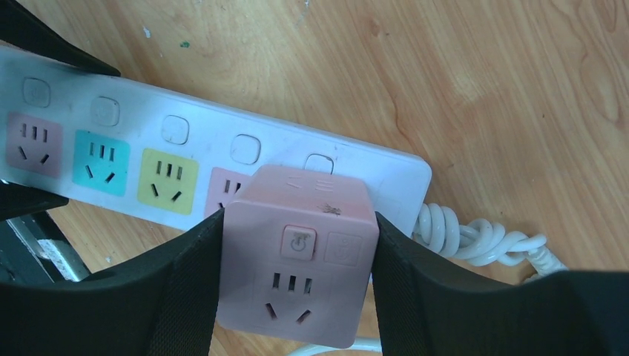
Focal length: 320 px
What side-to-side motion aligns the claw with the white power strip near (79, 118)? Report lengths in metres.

left by 0.127 metres

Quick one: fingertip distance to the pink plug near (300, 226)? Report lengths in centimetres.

3.0 centimetres

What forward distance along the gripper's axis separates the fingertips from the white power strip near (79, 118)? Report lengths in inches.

2.4 inches

